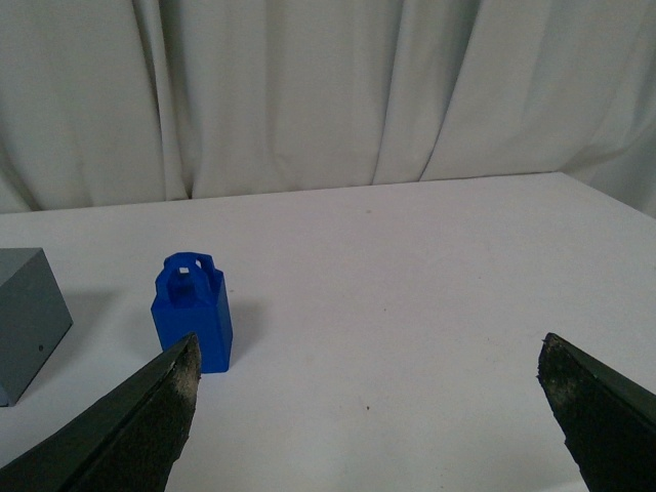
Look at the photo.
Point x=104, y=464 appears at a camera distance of 63 mm.
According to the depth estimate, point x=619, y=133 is 708 mm from the camera.
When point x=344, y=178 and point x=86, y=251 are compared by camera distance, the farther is point x=344, y=178.
